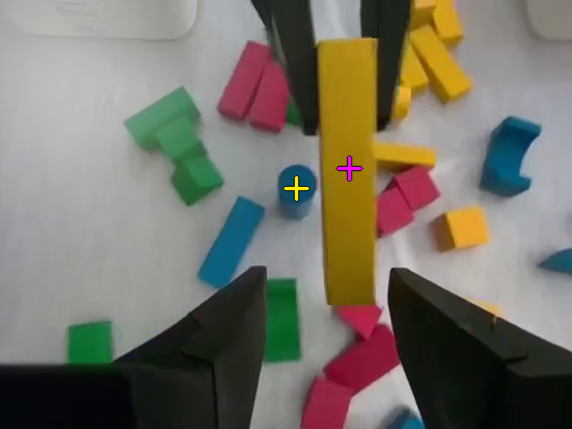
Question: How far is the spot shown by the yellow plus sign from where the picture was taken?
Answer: It's roughly 0.281 m from the lens.

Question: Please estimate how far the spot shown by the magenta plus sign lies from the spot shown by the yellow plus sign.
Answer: About 0.168 m apart.

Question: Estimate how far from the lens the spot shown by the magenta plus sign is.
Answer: 0.113 m from the camera.

